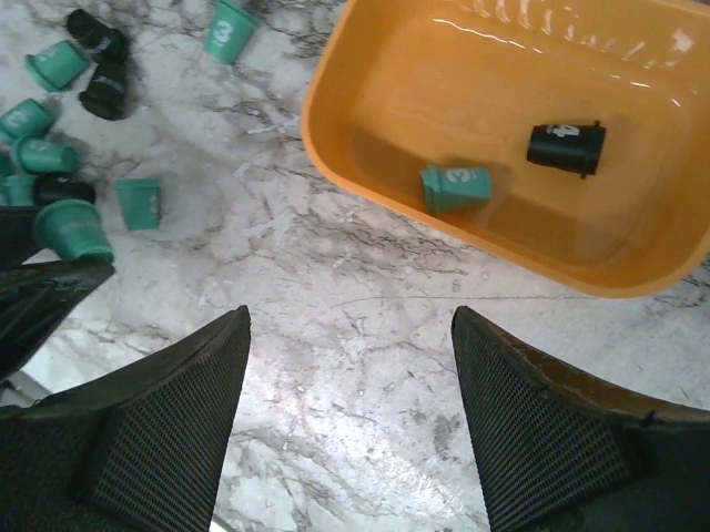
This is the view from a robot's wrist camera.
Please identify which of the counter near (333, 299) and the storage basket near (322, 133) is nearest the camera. the storage basket
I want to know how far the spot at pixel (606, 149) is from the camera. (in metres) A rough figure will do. roughly 0.29 m
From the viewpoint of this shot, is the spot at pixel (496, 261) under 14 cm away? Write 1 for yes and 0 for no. 0
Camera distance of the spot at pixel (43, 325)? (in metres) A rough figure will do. roughly 0.23 m
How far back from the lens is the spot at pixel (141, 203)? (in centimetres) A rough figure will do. roughly 36 cm
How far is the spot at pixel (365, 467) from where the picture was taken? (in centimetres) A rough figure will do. roughly 33 cm
